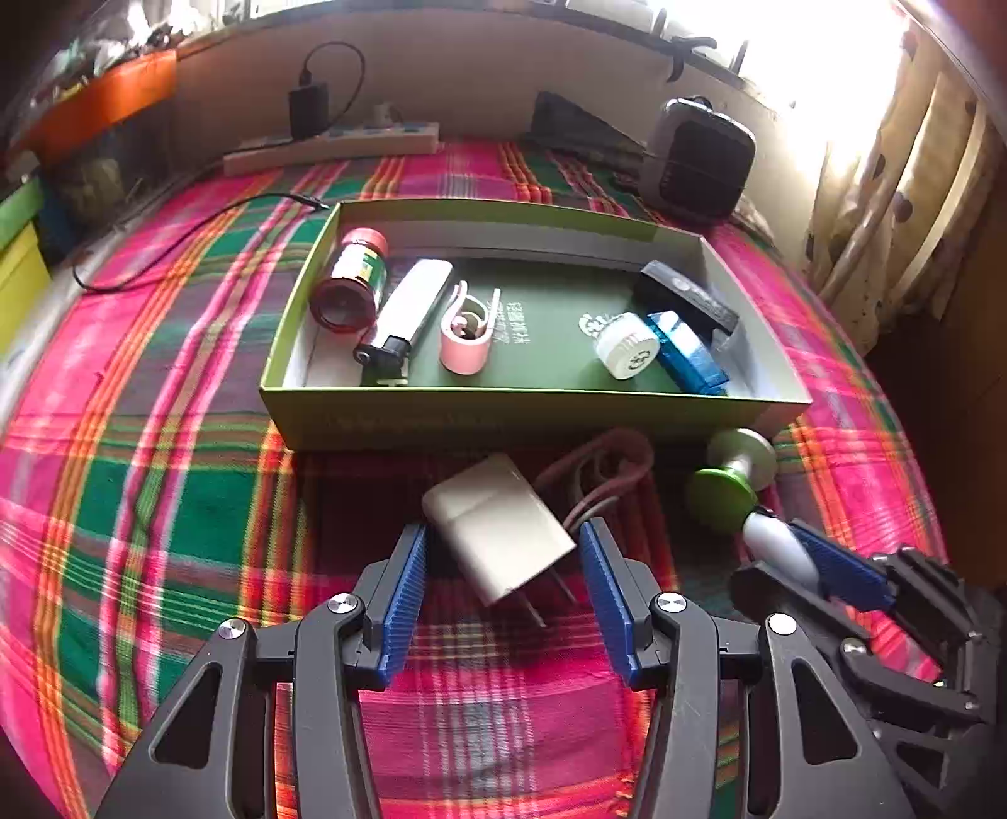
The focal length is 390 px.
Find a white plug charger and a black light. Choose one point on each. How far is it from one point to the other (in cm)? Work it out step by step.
White plug charger: at (498, 530), depth ≈ 11.3 cm
Black light: at (686, 297), depth ≈ 19.6 cm
Gap in the image plane ≈ 15.0 cm
Depth gap = 19.6 - 11.3 = 8.3 cm
Total distance = √(gap in the image plane² + depth gap²) = √(15.0² + 8.3²) = 17.1 cm
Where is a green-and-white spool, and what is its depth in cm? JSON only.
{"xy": [731, 486], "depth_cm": 12.3}
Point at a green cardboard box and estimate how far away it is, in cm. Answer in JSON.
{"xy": [535, 413], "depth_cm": 12.9}
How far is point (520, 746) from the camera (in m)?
0.092
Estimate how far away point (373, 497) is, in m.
0.132
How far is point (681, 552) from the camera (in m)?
0.138
